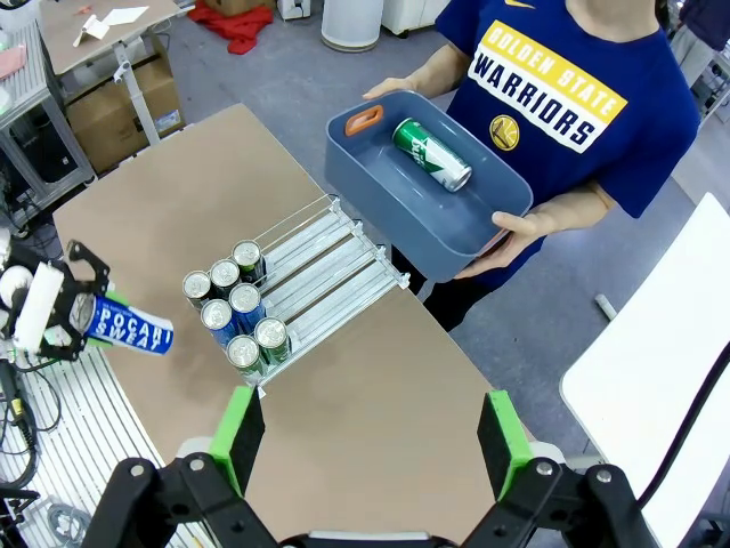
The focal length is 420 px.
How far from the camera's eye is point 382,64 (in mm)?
2462

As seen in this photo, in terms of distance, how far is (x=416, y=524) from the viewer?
2.113ft

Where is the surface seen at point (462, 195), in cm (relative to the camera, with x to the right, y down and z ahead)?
(18.1, -14.9, 66.3)

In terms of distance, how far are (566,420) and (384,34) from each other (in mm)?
2680

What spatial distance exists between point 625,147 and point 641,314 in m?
0.321

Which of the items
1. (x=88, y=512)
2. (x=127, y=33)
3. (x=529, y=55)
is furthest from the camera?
(x=127, y=33)

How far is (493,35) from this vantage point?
1.861ft

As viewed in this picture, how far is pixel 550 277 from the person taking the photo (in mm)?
1817

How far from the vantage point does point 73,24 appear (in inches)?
61.94

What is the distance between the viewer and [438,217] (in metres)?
0.653

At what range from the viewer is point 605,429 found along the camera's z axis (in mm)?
580

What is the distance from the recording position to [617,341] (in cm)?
63.5

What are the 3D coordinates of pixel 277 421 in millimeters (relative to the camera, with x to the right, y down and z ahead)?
(-140, 252, 736)

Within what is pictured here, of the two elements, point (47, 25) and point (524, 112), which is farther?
point (47, 25)

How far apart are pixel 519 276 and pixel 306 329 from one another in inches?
53.08

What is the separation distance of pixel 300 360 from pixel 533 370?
48.95 inches

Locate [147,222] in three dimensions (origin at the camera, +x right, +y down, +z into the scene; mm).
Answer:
(-498, -154, 920)

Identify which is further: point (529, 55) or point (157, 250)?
point (157, 250)

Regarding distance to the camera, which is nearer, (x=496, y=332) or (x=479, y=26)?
(x=479, y=26)

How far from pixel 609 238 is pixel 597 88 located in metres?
1.716

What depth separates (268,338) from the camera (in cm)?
65.4

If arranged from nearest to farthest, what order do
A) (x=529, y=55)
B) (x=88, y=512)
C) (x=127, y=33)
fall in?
(x=529, y=55)
(x=88, y=512)
(x=127, y=33)

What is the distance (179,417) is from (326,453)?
29.7 centimetres
